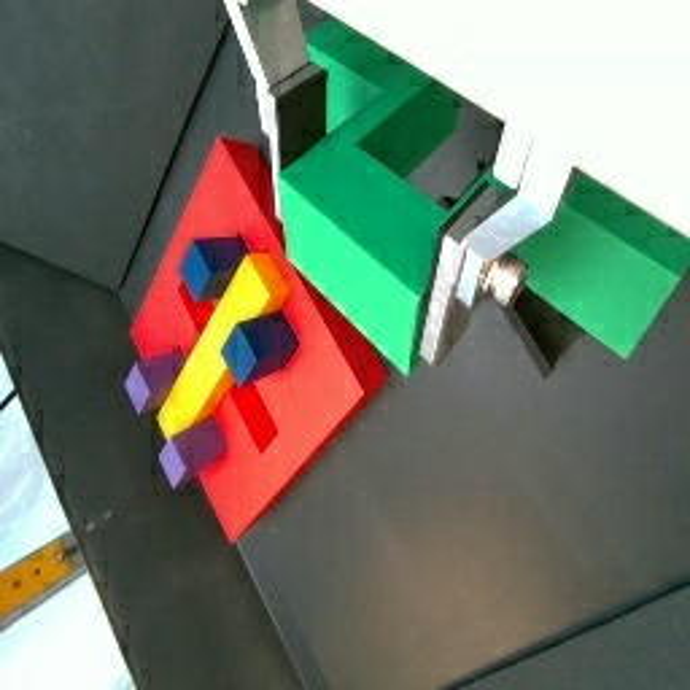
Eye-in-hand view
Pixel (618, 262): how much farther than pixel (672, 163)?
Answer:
Around 8.1 cm.
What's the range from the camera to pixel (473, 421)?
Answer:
Around 36.5 cm.
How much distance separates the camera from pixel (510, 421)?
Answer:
Around 34.8 cm.
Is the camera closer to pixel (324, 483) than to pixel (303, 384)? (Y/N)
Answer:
N.
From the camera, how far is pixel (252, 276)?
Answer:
Around 36.6 cm.
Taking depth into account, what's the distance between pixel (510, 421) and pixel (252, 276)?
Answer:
Around 23.7 cm.
